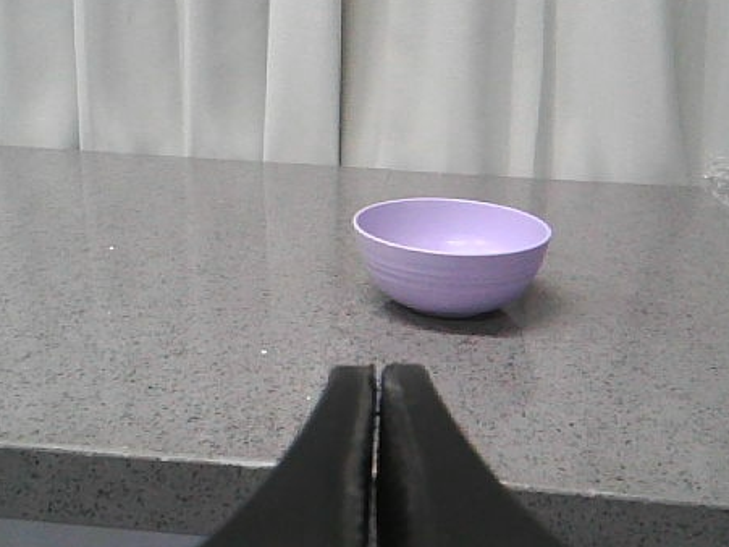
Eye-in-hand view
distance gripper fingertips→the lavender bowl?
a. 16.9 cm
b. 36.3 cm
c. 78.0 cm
b
